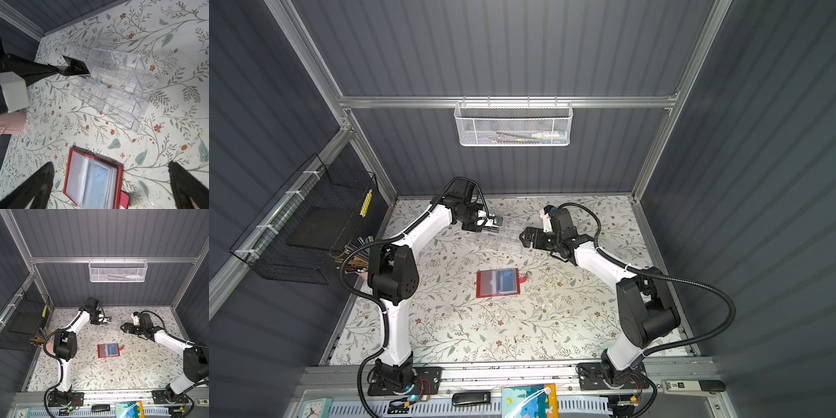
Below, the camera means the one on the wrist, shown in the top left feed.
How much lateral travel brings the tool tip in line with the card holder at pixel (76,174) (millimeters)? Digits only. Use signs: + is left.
+92
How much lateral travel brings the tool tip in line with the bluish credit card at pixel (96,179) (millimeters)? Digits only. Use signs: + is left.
+38
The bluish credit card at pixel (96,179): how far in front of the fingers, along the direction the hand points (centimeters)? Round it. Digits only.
9
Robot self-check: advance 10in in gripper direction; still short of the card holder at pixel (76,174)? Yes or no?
No
